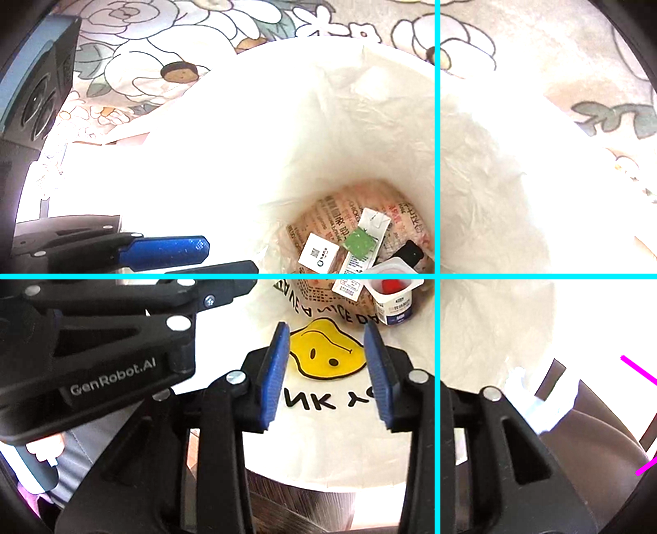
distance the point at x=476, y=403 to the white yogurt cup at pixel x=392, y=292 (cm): 23
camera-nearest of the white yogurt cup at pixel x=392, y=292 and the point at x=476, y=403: point at x=476, y=403
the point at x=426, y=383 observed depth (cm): 7
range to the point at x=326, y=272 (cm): 32
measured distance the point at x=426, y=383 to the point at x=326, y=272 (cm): 25
